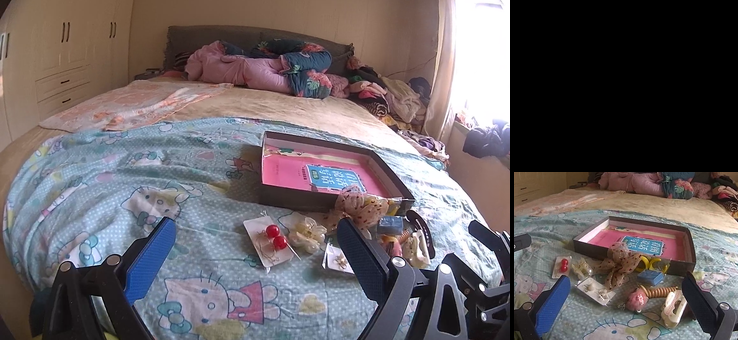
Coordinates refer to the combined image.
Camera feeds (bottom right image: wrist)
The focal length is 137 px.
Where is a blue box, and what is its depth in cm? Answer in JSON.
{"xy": [651, 278], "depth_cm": 22.9}
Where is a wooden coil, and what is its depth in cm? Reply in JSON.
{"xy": [661, 291], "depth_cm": 23.3}
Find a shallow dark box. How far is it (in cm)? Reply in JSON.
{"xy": [592, 251], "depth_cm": 32.3}
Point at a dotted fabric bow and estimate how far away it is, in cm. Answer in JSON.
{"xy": [622, 264], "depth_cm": 26.8}
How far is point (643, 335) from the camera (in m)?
0.17
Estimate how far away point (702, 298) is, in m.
0.08
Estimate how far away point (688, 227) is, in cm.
54.9
